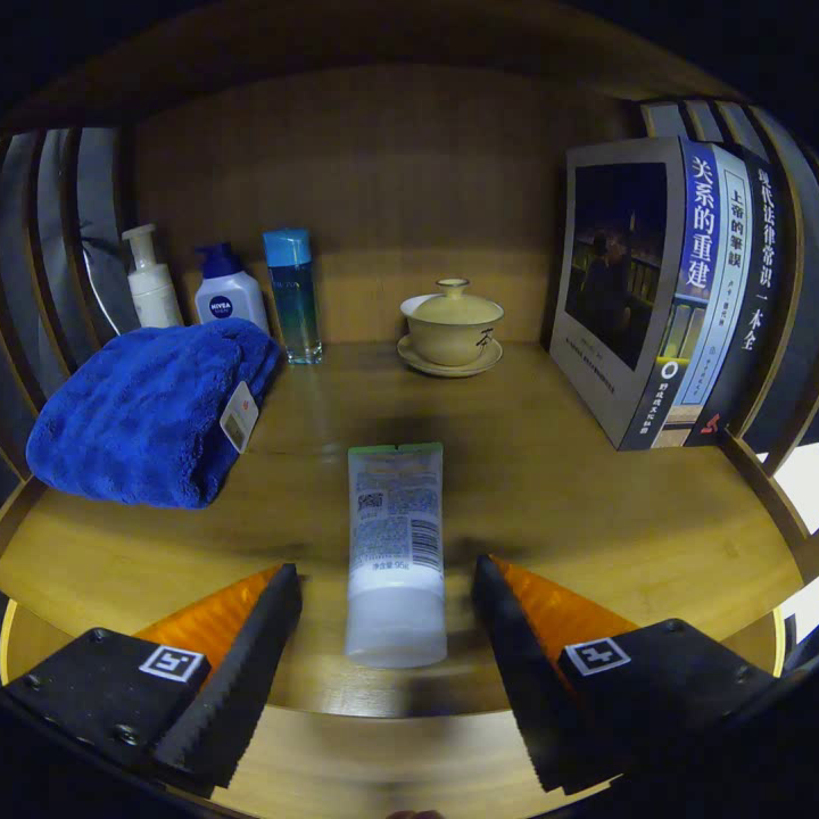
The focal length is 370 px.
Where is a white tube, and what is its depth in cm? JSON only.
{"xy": [395, 552], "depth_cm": 14.1}
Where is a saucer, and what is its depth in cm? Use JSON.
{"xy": [452, 369], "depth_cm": 29.7}
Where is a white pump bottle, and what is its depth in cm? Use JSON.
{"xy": [149, 279], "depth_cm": 30.2}
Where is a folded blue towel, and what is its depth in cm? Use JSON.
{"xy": [149, 414], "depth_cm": 20.0}
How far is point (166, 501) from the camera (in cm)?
18.6
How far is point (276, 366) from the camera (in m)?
0.352
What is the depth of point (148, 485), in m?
0.179
